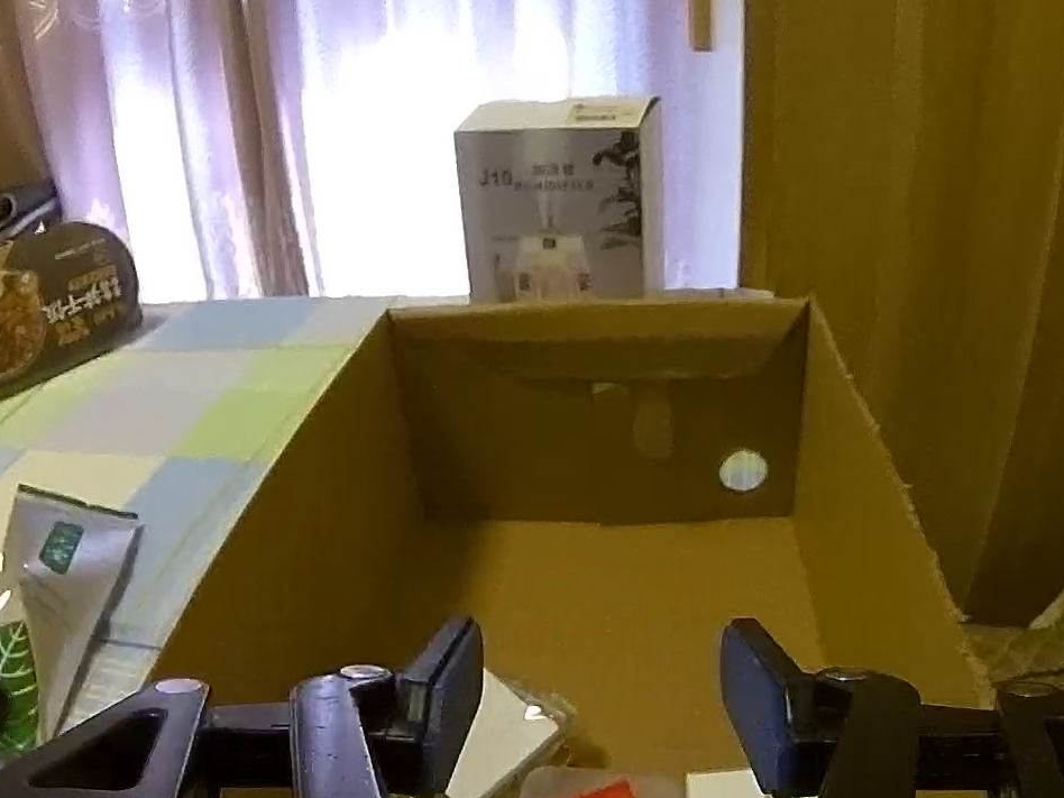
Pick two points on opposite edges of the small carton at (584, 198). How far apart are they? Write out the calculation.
True size ≈ 14.0 cm
Opposite edges: (462, 203), (660, 196)
Size in the image = sqrt((660 - 462)^2 + (203 - 196)^2) = 198 px
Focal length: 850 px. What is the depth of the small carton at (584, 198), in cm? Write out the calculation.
Distance from the camera = focal length * true size / size in the image = 850 * 14.0 / 198 = 60.1 cm
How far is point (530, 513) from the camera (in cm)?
45.8
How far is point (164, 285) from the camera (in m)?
1.619
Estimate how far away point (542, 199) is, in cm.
56.4
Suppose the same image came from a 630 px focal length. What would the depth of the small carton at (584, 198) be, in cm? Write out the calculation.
Distance from the camera = focal length * true size / size in the image = 630 * 14.0 / 198 = 44.5 cm
